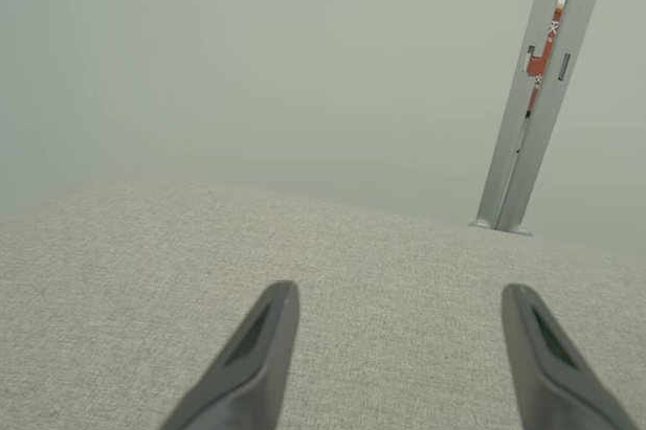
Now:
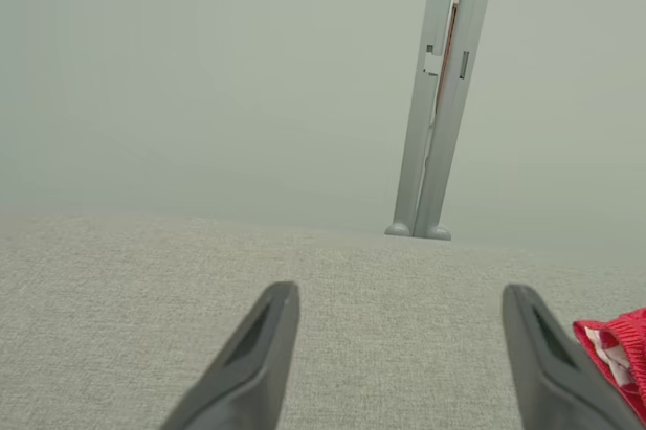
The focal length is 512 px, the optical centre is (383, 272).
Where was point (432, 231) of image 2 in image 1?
[516, 226]
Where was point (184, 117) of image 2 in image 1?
[288, 104]
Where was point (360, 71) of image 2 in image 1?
[459, 68]
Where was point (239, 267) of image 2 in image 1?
[347, 244]
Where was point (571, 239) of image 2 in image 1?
out of view
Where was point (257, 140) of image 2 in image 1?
[353, 130]
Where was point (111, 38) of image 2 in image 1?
[229, 26]
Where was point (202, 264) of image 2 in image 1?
[314, 239]
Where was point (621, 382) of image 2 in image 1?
out of view
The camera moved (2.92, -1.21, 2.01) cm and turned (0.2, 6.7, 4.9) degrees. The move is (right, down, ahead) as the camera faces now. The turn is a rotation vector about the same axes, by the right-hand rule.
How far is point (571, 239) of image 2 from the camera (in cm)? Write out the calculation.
Same point in image 1: out of view, so can't triangulate
Depth ≈ 84.1 cm
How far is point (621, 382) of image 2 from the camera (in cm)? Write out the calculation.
Same point in image 1: out of view, so can't triangulate
Depth ≈ 28.6 cm
